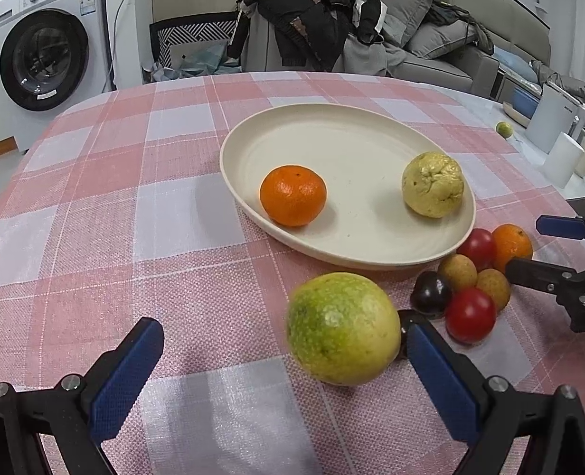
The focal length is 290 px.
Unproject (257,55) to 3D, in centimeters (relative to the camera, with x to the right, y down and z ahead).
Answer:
(-14.1, -76.0, 104.5)

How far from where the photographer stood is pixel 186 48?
134.7 cm

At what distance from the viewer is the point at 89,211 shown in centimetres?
18.0

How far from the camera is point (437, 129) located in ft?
1.097

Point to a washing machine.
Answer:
[48,59]

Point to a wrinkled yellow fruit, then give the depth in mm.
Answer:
(433, 184), 174 mm

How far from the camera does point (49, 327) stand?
0.387 ft

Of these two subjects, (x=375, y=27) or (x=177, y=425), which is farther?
(x=375, y=27)

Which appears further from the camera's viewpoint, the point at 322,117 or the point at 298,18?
the point at 298,18

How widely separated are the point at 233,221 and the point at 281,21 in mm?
943

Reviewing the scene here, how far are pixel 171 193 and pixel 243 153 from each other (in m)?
0.063

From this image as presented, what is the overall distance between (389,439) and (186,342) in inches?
4.28

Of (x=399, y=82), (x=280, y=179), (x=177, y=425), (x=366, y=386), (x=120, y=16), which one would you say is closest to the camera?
(x=177, y=425)

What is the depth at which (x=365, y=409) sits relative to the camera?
0.384 ft

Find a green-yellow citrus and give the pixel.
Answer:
(343,328)

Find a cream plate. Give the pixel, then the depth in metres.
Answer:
(340, 142), 0.259 metres

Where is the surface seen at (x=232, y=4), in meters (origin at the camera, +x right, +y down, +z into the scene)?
(-0.333, -1.332, 1.253)

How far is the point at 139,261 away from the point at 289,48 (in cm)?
98.1

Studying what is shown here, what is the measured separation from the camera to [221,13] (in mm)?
1260

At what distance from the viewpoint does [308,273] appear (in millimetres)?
168

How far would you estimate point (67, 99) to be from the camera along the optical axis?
870 mm
